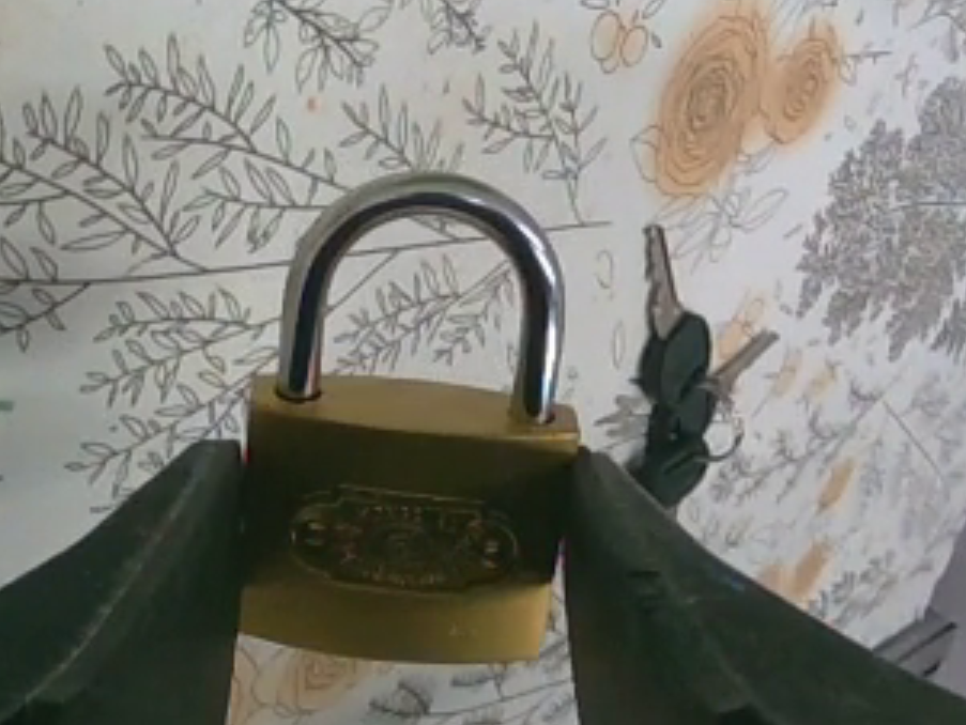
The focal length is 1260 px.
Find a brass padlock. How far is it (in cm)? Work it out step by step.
Pixel: (405, 498)
Opposite edges: (252, 407), (576, 426)
Apparent size = √((576 - 252)² + (426 - 407)²) = 325 px
True size ≈ 3.5 cm
Depth = focal length × true size / apparent size = 1260 × 3.5 / 325 = 13.6 cm
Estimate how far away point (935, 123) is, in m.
0.374
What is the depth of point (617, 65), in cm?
24.4
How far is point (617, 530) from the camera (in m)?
0.116
